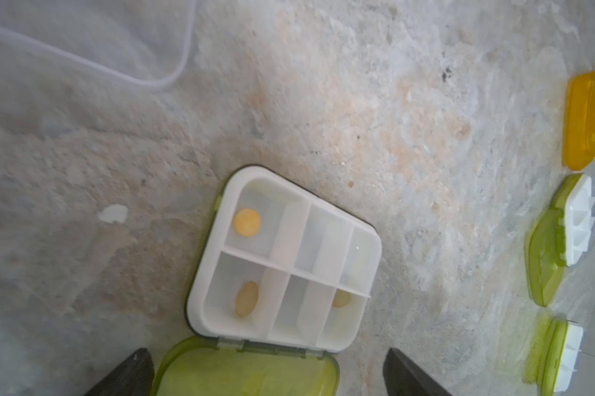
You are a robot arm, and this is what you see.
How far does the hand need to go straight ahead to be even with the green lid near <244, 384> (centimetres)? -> About 1.0 centimetres.
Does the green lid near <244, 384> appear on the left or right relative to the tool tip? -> Left.
